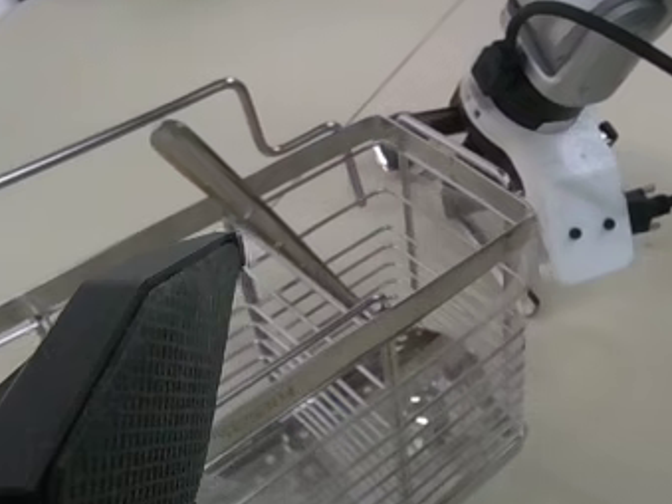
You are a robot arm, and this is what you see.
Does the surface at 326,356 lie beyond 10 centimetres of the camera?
yep
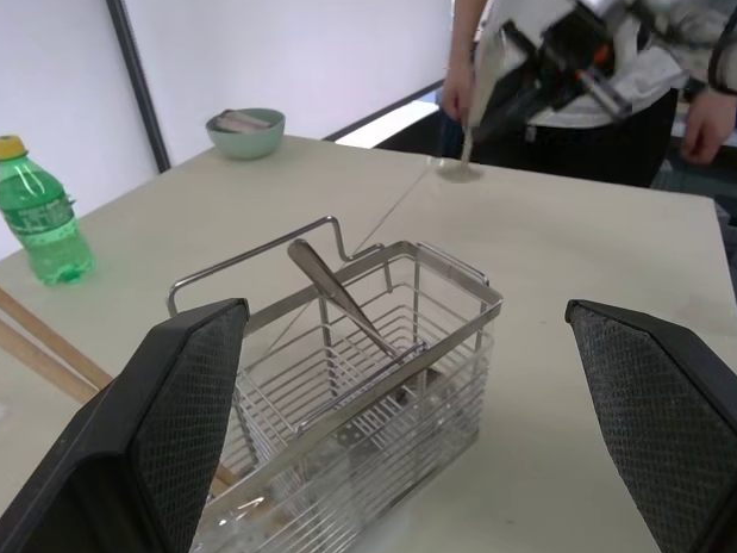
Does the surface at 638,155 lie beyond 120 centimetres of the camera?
nope
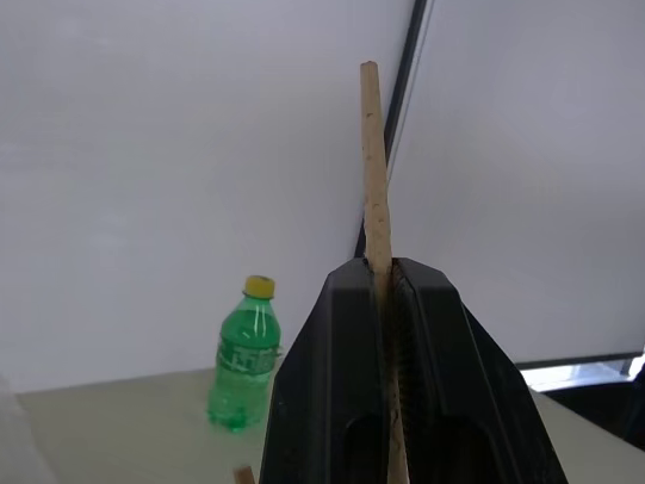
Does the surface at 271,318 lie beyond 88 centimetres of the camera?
nope
